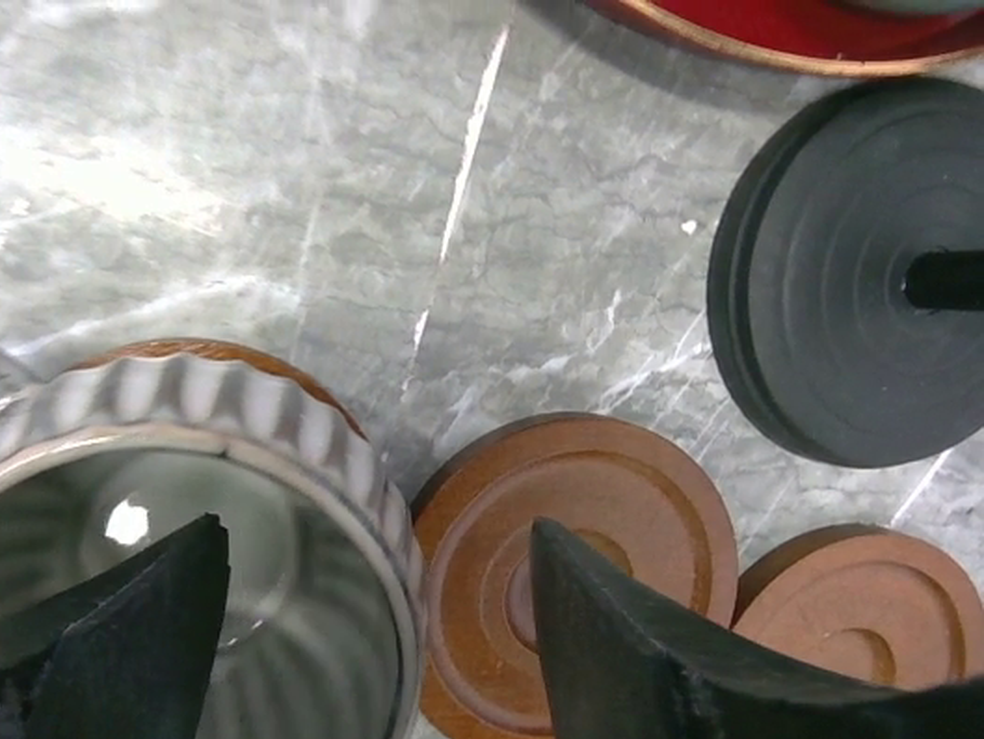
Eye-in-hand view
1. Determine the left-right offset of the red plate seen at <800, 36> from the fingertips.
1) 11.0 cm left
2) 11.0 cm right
2
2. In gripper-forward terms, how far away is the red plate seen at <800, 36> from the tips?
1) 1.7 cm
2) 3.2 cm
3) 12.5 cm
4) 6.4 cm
3
